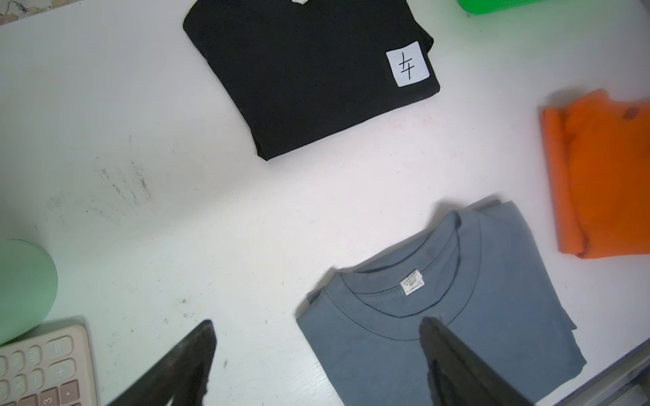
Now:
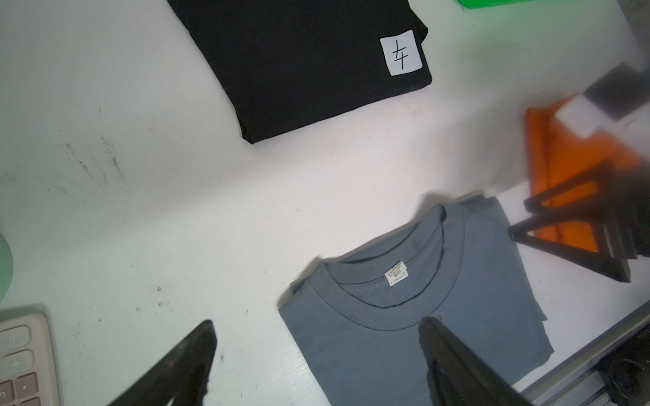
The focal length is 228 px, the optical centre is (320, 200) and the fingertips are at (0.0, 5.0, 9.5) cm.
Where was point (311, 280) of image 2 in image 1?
[327, 290]
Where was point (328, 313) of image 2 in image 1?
[345, 323]
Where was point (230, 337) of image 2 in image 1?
[250, 347]
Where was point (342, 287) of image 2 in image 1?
[357, 296]
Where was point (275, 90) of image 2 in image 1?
[287, 108]
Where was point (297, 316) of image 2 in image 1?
[314, 326]
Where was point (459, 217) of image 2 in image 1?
[475, 223]
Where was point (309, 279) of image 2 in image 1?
[325, 289]
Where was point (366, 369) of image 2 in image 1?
[384, 380]
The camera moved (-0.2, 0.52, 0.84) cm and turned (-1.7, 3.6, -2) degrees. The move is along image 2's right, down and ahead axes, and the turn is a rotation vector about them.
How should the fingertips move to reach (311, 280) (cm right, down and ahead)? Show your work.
Match in image 1: (327, 290)
Lens distortion: small
Without the rotation = (327, 290) rotated by (1.7, -3.6, 2) degrees = (310, 282)
Disparity in y = 282 - 280 = 2 px, too small to triangulate
Estimated depth: about 26.2 cm
Right of the camera: about -1.1 cm
Down from the camera: about 8.6 cm
Offset = (right, down, depth) - fingertips = (-1.1, 8.6, 26.2) - (0.0, 5.0, 9.5) = (-1.1, 3.6, 16.7) cm
Between the fingers? no
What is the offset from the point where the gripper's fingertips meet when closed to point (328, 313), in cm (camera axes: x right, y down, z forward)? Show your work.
Match in image 1: (345, 323)
Lens distortion: small
Without the rotation = (345, 323) rotated by (1.7, -3.6, 2) degrees = (326, 314)
Disparity in x = 326 - 328 = -2 px, too small to triangulate
Estimated depth: about 26.0 cm
Right of the camera: about 0.9 cm
Down from the camera: about 12.1 cm
Offset = (right, down, depth) - fingertips = (0.9, 12.1, 26.0) - (0.0, 5.0, 9.5) = (0.9, 7.1, 16.5) cm
Between the fingers? no
